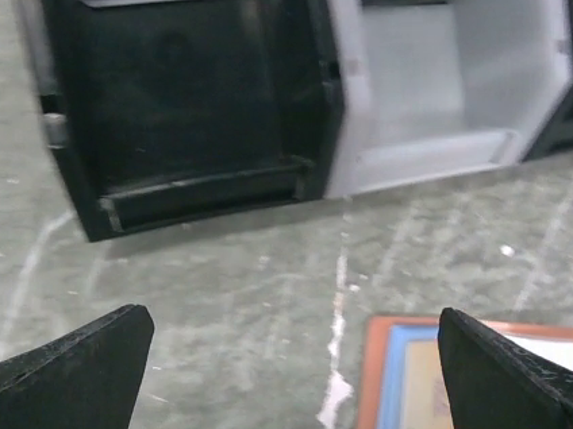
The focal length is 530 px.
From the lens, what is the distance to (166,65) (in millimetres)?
285

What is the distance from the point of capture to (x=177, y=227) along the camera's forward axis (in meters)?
0.291

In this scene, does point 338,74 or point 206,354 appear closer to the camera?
point 338,74

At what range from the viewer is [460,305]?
1.109 feet

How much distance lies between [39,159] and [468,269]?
0.258 metres

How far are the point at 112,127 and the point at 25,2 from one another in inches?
3.45

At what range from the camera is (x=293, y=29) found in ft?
0.834

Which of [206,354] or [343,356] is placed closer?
[206,354]

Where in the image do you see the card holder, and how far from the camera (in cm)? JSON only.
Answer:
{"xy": [423, 401], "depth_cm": 33.1}

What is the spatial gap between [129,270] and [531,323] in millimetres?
266

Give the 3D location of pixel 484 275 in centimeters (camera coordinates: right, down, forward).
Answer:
(13.1, 4.1, 34.2)

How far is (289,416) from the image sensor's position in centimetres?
31.0

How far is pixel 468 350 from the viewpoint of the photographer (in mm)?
129

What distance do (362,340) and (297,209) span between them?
0.299 feet

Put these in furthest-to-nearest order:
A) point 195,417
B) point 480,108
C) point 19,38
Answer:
point 480,108, point 195,417, point 19,38

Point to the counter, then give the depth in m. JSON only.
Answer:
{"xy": [154, 294], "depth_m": 0.289}

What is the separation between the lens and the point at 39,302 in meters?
0.274

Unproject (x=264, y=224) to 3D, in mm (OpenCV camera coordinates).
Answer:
(-12, 6, 303)

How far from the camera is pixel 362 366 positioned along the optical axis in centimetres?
32.1

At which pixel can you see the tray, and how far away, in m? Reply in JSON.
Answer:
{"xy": [329, 78], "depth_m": 0.229}
